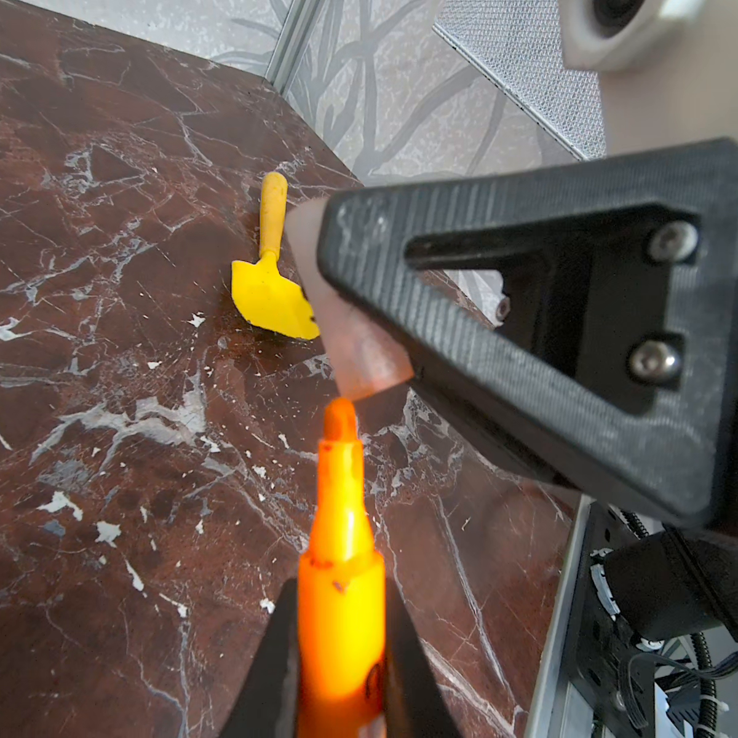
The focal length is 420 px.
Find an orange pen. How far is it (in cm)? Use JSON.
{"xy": [343, 567], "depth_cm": 6.7}
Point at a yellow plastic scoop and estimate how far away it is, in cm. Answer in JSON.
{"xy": [273, 305], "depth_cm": 32.7}
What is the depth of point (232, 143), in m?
0.48
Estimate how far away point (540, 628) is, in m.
0.29
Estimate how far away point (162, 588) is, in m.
0.18
